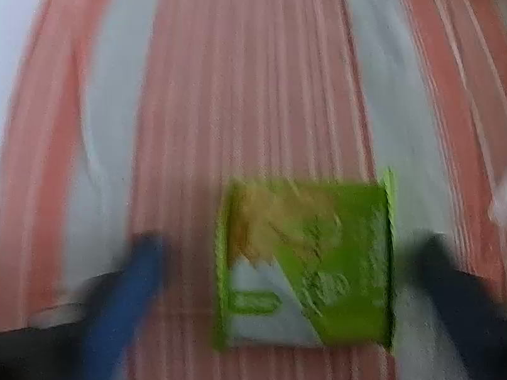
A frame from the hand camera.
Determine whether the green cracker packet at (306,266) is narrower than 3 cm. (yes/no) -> No
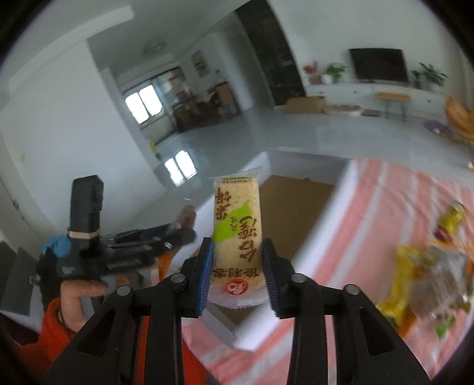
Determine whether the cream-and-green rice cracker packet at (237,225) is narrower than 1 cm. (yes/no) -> No
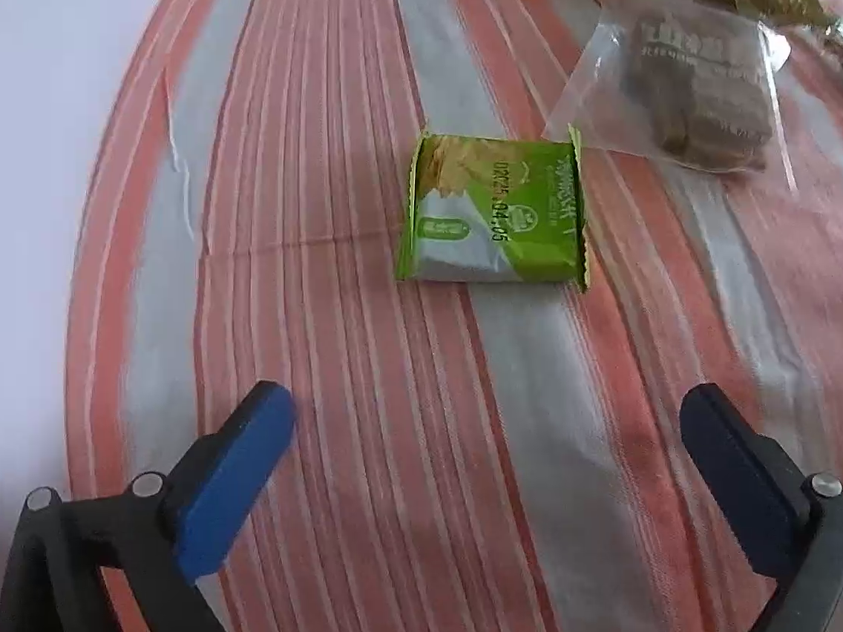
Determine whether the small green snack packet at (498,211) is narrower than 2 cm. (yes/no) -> No
